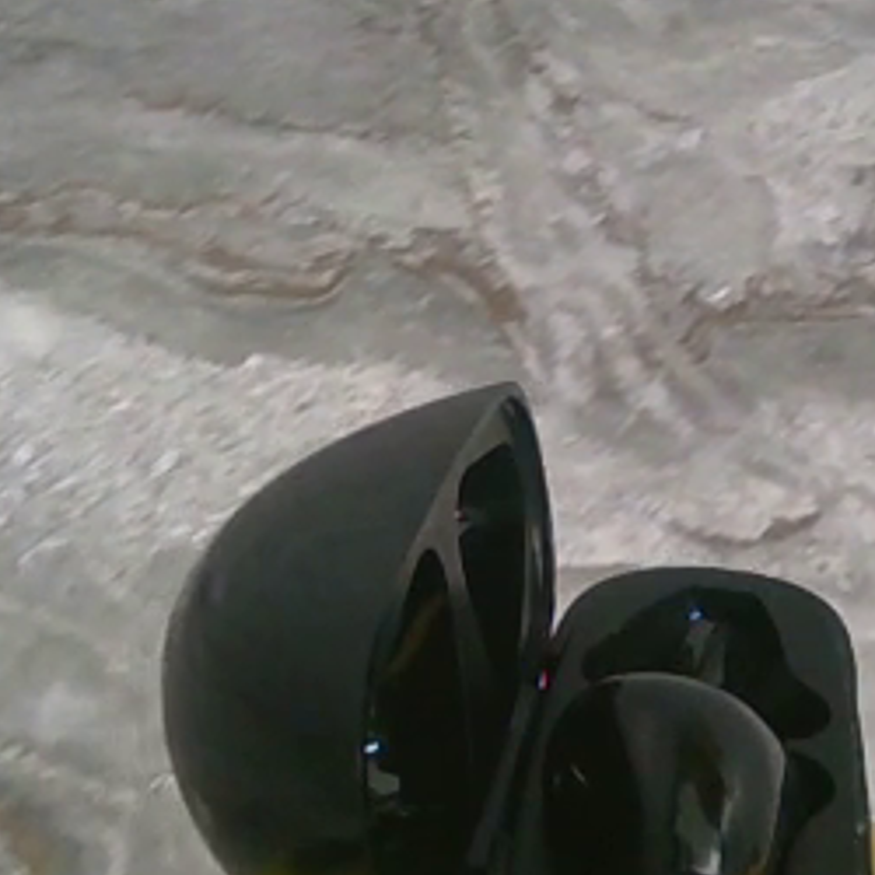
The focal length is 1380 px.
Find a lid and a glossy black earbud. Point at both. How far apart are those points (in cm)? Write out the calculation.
Lid: pixel (358, 635), depth ~ 6.4 cm
Glossy black earbud: pixel (670, 792), depth ~ 6.6 cm
Difference across the image ~ 1.7 cm
Depth difference = 6.6 - 6.4 = 0.2 cm
Straight-line distance = sqrt(difference across the image**2 + depth difference**2) = sqrt(1.7**2 + 0.2**2) = 1.7 cm
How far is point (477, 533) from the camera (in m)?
0.090
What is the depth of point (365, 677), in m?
0.062
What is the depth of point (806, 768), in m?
0.080
